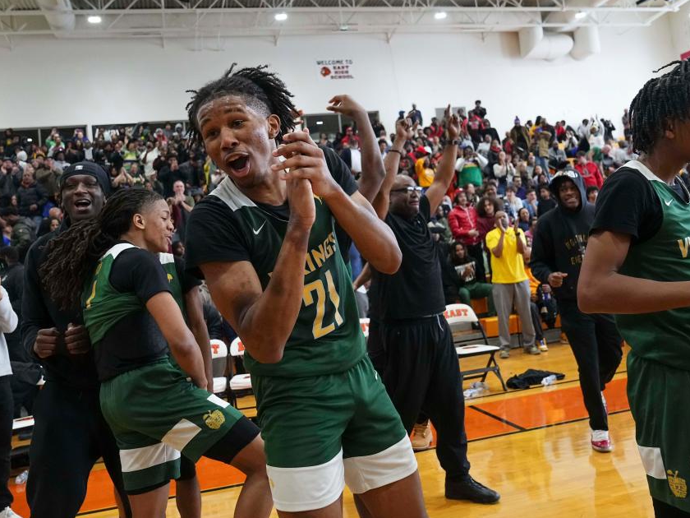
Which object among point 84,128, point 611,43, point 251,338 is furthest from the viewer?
point 611,43

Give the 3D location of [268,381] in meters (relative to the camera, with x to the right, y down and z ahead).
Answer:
(-0.23, 0.37, 1.84)

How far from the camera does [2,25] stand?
17619mm

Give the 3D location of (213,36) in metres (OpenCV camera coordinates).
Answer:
(-4.31, -7.31, 20.10)

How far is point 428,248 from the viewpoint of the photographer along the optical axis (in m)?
4.22

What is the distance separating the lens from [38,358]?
2747 mm

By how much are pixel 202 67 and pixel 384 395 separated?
20.1 metres

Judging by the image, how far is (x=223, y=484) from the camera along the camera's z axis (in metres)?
4.70

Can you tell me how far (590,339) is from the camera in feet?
15.0

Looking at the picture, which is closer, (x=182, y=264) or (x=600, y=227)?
(x=600, y=227)

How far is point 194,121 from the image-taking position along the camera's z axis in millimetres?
2097

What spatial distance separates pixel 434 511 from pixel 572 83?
896 inches

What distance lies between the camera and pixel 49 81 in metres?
19.2

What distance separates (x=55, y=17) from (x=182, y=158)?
20.0 ft

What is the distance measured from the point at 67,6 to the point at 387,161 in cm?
1664

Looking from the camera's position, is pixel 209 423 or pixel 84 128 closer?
pixel 209 423

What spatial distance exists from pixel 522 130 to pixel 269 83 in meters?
18.3

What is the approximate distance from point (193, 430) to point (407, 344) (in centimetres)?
181

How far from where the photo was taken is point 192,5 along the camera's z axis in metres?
19.5

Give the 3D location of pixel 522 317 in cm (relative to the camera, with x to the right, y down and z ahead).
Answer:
(264, 88, 916)

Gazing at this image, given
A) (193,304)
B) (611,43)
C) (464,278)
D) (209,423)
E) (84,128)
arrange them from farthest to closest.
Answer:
(611,43), (84,128), (464,278), (193,304), (209,423)

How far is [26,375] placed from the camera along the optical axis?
6.25 metres

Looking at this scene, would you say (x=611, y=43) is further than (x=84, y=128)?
Yes
